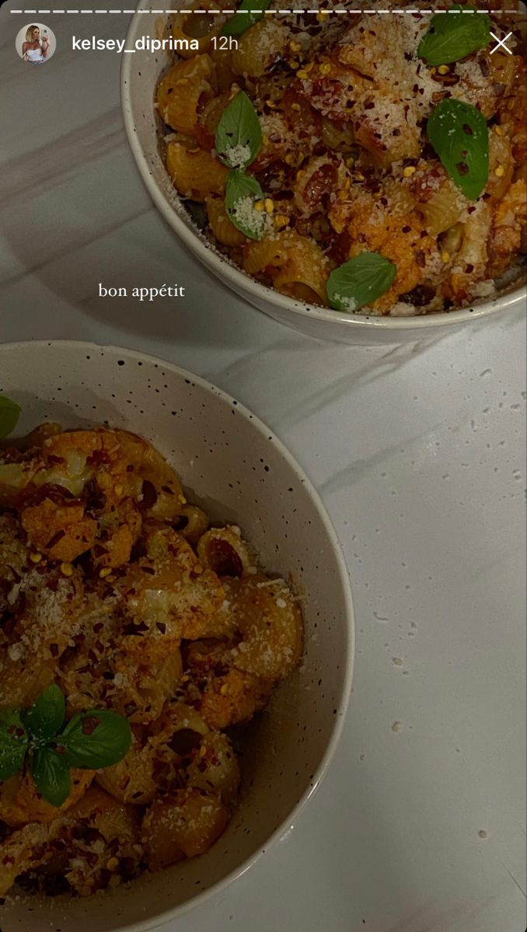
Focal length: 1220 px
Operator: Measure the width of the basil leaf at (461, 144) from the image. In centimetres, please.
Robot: 2.1cm
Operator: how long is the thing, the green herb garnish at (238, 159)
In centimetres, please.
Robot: 5.4cm
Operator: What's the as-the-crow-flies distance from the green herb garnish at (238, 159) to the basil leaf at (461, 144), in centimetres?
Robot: 8.5cm
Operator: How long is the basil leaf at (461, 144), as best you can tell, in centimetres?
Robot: 3.9cm
